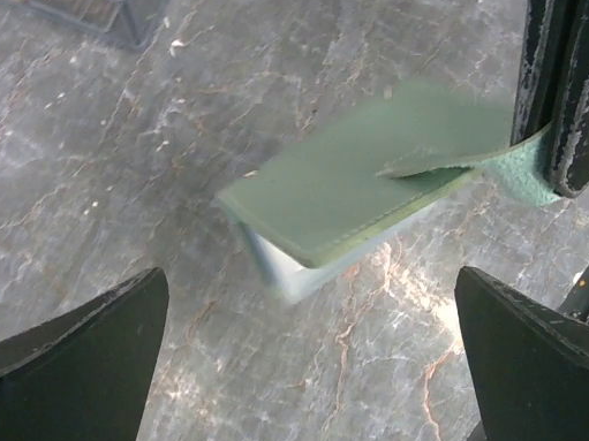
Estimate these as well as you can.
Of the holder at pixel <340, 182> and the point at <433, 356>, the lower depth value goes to the holder at pixel <340, 182>.
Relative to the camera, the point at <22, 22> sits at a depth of 34.3 cm.
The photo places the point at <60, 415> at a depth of 8.9 cm.
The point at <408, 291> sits 34.4 cm from the camera.
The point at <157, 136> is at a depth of 34.1 cm.
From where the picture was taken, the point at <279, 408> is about 32.4 cm away.
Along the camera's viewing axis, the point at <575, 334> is 9.2 cm out.
